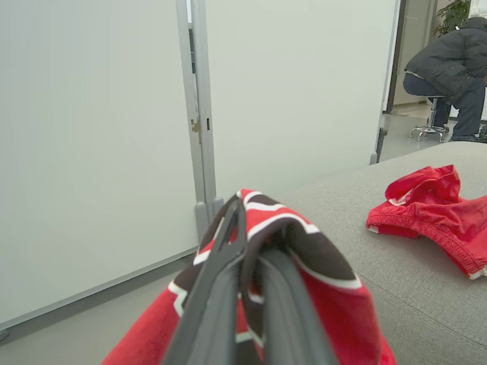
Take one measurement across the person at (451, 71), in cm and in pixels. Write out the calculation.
Physical size ≈ 61.8 cm
Endpoints: (414, 55), (486, 87)
Apparent size = sqrt((486 - 414)^2 + (87 - 55)^2) = 79 px
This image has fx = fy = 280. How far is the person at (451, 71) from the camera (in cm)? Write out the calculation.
Depth = focal length * physical size / apparent size = 280 * 61.8 / 79 = 219.0 cm
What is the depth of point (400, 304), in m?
0.38
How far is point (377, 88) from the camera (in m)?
1.30
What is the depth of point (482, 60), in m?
2.19
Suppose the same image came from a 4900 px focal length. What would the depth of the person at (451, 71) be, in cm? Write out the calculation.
Depth = focal length * physical size / apparent size = 4900 * 61.8 / 79 = 3833.2 cm
